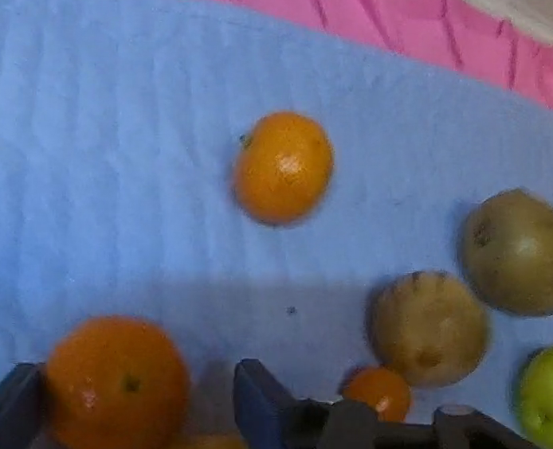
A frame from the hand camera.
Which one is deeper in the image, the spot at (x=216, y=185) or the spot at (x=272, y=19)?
The spot at (x=272, y=19).
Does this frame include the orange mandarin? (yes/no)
Yes.
